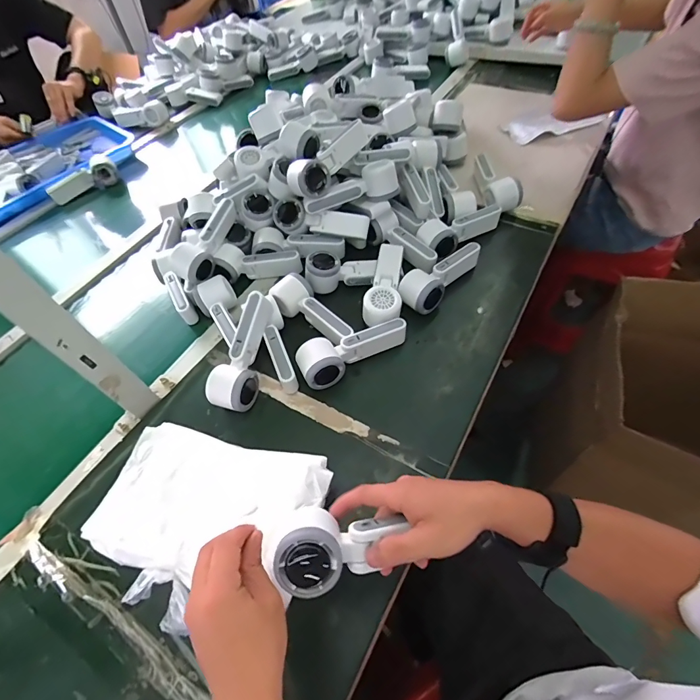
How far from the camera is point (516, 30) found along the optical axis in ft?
3.57

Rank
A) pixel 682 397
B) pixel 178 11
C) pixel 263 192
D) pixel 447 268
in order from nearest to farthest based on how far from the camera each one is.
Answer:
pixel 447 268
pixel 263 192
pixel 682 397
pixel 178 11

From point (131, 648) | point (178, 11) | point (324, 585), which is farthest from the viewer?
point (178, 11)

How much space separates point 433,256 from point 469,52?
0.84m

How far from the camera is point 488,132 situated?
97.4cm

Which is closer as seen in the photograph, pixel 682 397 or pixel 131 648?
pixel 131 648

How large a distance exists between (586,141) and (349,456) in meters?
0.82

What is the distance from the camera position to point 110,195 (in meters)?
1.02

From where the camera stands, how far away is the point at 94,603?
17.07 inches

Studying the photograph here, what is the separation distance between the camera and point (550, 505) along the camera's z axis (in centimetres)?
36.3

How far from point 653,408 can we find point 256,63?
5.391 ft

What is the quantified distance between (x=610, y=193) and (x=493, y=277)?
43.1cm

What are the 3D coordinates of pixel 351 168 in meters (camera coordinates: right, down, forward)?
(0.003, -0.334, 0.712)

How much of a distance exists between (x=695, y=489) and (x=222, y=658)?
29.30 inches

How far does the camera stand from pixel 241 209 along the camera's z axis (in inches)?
27.22

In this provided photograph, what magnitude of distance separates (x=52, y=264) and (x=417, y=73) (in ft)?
4.03

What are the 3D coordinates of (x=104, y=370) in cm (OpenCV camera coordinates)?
(-30.3, 2.6, 48.0)

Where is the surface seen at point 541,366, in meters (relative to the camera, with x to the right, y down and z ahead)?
(0.668, 0.058, 1.351)

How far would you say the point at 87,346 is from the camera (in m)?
0.45

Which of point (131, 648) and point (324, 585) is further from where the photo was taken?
point (131, 648)

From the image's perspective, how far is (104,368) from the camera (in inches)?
18.85

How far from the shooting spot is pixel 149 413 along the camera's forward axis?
0.56 m

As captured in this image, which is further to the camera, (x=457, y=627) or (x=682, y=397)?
(x=682, y=397)
